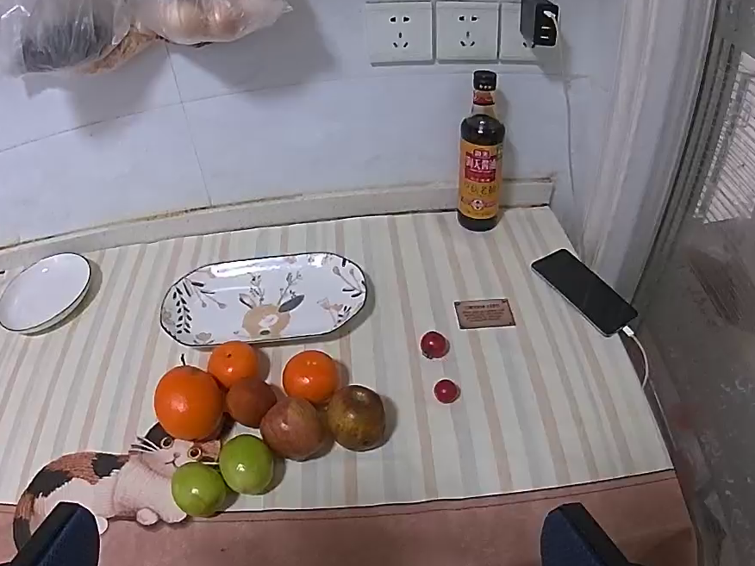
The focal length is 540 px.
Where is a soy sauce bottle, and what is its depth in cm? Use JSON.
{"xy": [482, 157], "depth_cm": 67.7}
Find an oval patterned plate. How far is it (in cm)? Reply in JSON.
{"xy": [267, 297], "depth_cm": 72.3}
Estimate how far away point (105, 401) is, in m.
0.65
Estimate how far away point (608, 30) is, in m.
0.55
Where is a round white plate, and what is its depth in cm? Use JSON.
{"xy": [45, 290], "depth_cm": 80.2}
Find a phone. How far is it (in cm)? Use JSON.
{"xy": [584, 290], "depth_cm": 66.5}
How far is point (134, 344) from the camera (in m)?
0.71
